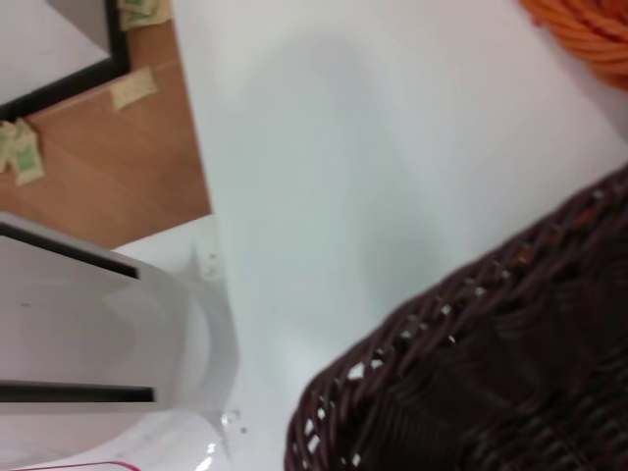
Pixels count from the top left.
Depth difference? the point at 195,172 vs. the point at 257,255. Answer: 33.5 in.
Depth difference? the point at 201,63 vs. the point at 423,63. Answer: 2.0 in.
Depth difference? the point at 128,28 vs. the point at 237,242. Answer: 39.2 in.
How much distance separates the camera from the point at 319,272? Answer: 11.0 in.
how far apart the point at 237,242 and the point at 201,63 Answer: 4.5 in.
